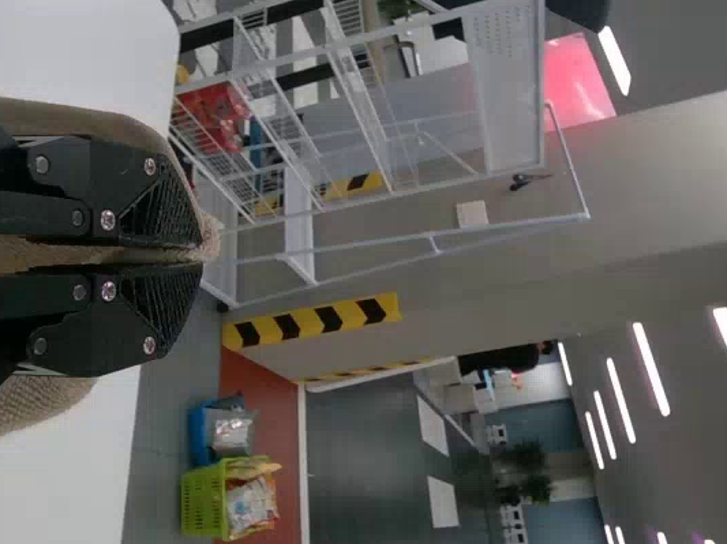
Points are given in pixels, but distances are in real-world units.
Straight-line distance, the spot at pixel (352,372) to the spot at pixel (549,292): 1.25 metres.
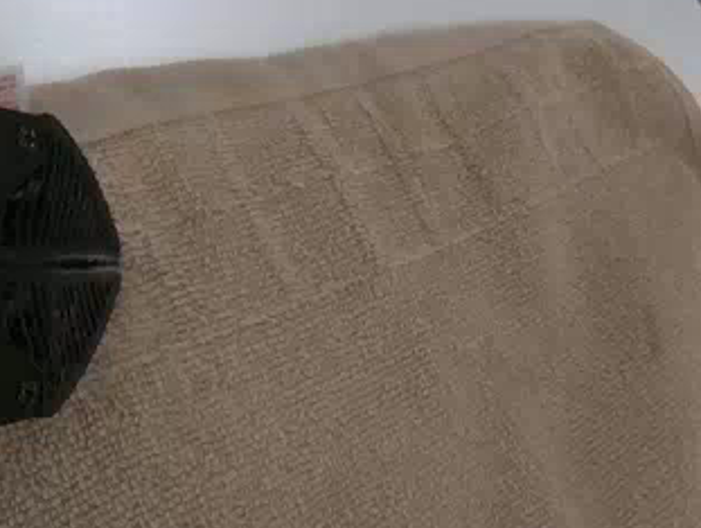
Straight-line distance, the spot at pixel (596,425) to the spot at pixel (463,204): 0.09 metres.
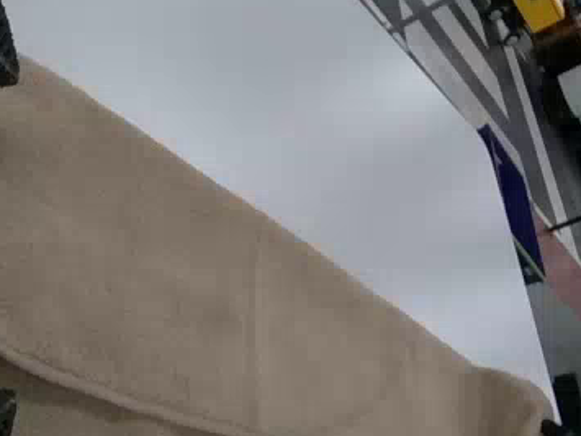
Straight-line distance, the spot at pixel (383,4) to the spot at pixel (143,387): 4.10 metres.
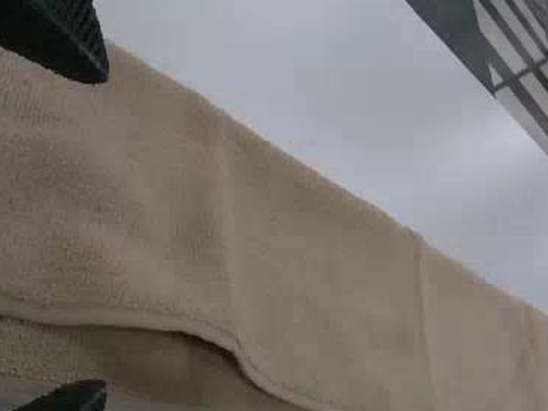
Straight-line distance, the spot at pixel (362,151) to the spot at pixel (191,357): 0.27 metres.
